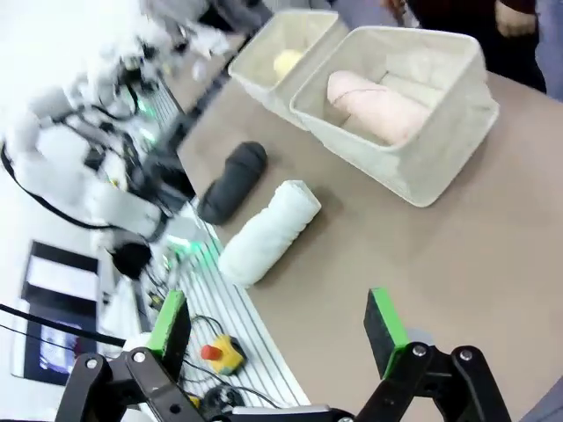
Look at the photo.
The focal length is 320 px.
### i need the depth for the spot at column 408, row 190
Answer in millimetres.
Around 410 mm.

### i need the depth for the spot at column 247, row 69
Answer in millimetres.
Around 779 mm.

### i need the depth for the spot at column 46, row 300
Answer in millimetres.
Around 927 mm.

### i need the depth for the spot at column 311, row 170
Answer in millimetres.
Around 623 mm.

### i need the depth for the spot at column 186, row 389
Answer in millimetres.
Around 825 mm.

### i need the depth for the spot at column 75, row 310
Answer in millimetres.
Around 990 mm.

